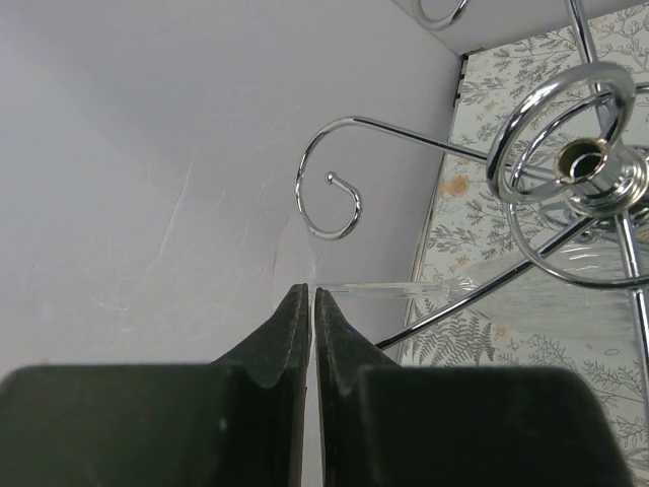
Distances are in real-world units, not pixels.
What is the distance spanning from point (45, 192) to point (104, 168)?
50 millimetres

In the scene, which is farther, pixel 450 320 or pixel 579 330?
pixel 450 320

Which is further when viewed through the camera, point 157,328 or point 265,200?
point 265,200

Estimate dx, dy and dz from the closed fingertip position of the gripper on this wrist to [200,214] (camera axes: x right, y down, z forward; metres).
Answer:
(-0.116, -0.051, 0.253)

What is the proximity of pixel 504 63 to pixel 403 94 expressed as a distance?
13.1 cm

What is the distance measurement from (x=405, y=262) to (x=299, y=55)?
308 millimetres

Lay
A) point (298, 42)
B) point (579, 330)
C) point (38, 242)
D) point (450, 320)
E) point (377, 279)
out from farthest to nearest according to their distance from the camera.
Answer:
point (377, 279), point (450, 320), point (298, 42), point (579, 330), point (38, 242)

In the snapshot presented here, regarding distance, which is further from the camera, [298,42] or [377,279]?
[377,279]

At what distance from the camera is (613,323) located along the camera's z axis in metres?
0.361

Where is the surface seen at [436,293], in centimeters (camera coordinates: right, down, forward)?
(15.6, 6.0, 51.8)

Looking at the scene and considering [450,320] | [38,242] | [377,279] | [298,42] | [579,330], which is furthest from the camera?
[377,279]

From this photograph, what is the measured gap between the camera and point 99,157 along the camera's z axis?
343mm

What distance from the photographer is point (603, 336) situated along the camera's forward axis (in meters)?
0.364

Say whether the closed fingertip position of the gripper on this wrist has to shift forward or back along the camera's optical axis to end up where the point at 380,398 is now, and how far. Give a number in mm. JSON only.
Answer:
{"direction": "back", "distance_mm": 118}

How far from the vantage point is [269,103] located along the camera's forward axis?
0.425 metres

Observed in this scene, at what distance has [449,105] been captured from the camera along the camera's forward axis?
58.3cm

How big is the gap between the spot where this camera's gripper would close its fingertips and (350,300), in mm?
384

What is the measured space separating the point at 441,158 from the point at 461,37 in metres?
0.163

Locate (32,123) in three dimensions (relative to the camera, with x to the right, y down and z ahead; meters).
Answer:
(-0.225, -0.098, 0.311)

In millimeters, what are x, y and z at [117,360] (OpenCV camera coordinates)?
(-186, 106, 369)

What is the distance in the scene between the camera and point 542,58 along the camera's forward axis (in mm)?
465

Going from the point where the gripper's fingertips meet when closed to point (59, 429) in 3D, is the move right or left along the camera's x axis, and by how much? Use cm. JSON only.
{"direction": "left", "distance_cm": 1.8}

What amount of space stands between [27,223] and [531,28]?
0.578 metres

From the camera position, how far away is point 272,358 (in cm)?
8.1

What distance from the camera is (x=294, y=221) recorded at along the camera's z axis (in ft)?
1.534

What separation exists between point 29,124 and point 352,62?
0.340 metres

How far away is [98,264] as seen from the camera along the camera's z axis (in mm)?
353
